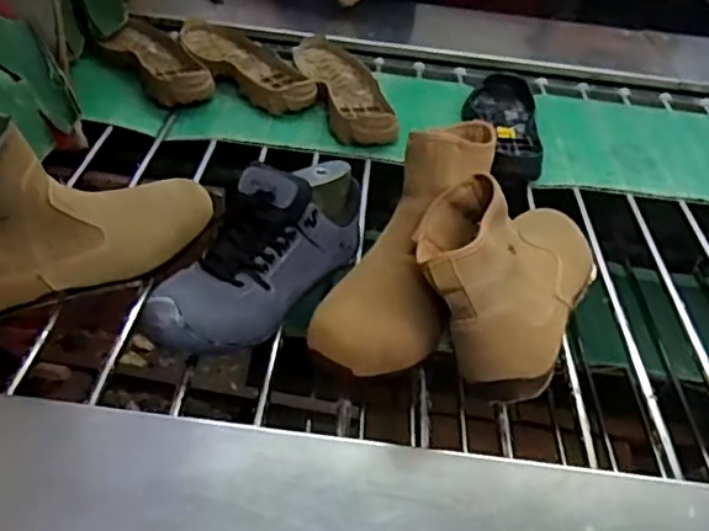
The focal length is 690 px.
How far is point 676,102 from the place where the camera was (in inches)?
46.38

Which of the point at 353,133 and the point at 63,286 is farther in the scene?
the point at 353,133

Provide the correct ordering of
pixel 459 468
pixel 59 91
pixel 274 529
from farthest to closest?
pixel 59 91
pixel 459 468
pixel 274 529

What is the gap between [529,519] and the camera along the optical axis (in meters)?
0.487

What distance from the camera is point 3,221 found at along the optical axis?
1.866ft

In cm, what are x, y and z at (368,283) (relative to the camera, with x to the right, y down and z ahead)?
(1.1, 1.6, 60.1)

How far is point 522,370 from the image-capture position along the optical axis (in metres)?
0.574

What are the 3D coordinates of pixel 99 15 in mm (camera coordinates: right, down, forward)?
(-392, -384, 1043)

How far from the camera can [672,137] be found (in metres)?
1.068

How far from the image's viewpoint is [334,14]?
134.5 centimetres

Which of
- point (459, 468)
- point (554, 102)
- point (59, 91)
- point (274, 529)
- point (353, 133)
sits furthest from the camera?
point (554, 102)

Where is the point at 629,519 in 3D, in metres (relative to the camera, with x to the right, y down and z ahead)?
(0.196, 0.182, 0.501)

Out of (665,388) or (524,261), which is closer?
(524,261)

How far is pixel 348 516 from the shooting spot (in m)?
0.474

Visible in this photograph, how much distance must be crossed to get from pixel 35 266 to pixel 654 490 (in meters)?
0.536

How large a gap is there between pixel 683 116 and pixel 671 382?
425 millimetres

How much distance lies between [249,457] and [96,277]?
0.240 meters

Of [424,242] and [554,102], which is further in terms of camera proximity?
[554,102]

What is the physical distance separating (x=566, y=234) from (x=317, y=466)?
38.4cm

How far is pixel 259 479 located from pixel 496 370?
21.0cm

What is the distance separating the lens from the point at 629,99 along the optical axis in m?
1.176

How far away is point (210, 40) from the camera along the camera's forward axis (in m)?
1.112

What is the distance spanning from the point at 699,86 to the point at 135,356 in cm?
100.5
